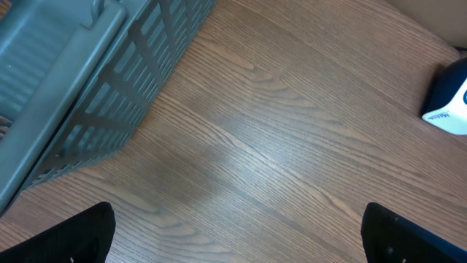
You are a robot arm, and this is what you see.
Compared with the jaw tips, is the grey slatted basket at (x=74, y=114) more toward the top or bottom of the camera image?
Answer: Top.
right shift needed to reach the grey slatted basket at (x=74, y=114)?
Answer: no
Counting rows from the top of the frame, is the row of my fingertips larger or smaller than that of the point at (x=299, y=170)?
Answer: Larger.
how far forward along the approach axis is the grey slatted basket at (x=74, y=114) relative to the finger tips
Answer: 2.7 inches.
